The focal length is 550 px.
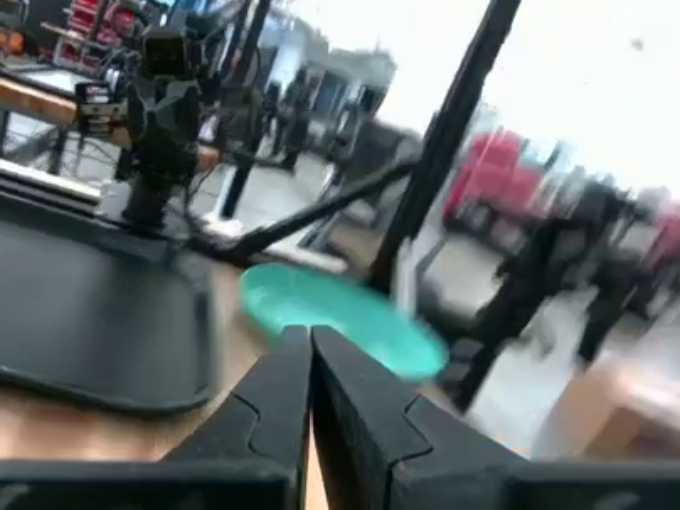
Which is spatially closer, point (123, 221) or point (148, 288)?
point (148, 288)

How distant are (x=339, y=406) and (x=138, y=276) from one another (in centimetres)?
57.7

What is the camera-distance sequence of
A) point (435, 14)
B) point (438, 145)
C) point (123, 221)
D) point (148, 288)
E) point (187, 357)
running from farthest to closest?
point (435, 14)
point (438, 145)
point (123, 221)
point (148, 288)
point (187, 357)

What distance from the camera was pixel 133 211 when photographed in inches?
27.77

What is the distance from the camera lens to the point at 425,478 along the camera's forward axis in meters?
0.055

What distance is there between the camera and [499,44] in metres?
0.766

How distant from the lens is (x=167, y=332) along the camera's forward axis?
0.515 metres

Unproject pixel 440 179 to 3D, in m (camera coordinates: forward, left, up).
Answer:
(0.809, -0.139, 0.108)

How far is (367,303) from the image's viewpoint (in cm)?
73.8

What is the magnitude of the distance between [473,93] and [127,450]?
64.6 centimetres

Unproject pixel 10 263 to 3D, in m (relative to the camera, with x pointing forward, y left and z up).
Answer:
(0.514, 0.335, -0.009)

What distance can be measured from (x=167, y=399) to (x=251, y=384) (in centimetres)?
34.6

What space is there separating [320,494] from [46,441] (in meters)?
0.192

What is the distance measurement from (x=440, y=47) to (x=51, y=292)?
4845mm

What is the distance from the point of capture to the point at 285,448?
0.196 ft

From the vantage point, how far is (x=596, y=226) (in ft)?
2.808

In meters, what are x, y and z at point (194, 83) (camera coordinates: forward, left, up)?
(0.579, 0.160, 0.188)

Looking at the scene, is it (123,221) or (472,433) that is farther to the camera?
(123,221)

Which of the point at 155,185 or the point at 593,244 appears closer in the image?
the point at 155,185

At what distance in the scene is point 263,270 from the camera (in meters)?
0.684

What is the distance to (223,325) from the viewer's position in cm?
57.7

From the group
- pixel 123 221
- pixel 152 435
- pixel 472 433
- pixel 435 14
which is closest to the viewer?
pixel 472 433

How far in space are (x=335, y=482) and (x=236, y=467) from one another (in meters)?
0.055
